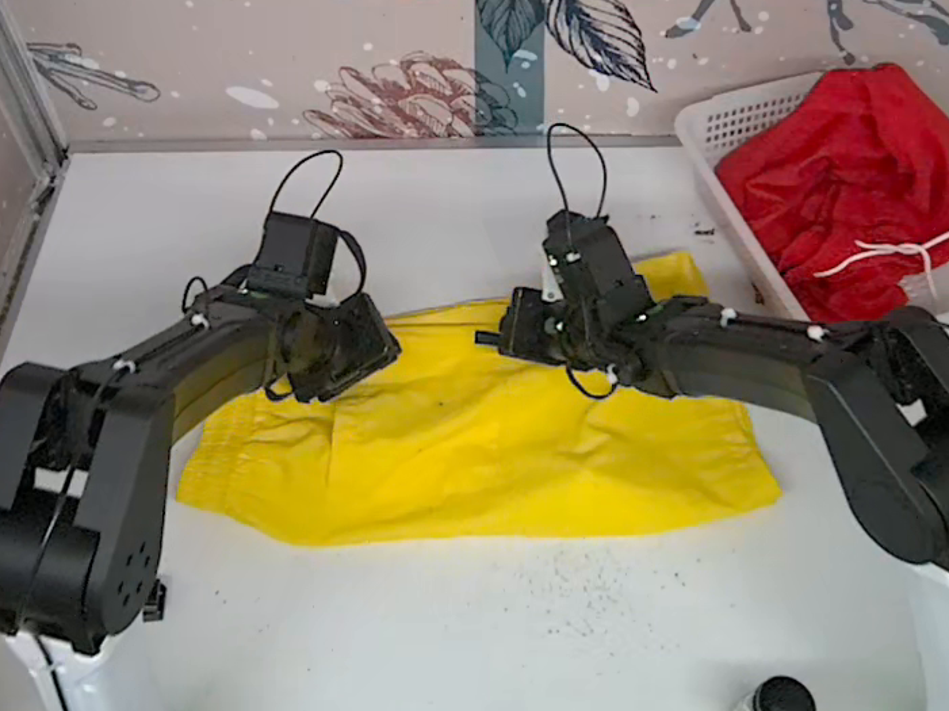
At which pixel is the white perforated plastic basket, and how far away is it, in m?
(716, 119), 1.154 m
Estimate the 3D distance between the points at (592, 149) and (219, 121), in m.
0.56
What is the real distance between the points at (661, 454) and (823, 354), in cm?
35.8
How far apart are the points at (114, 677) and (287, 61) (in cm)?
80.4
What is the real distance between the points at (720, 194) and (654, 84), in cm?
23.9
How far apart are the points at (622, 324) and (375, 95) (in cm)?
55.8
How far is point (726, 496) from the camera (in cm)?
91.1
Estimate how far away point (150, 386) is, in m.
0.54
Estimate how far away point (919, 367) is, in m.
0.61
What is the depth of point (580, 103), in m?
1.26
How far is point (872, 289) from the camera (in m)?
1.04
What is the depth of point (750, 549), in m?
0.91
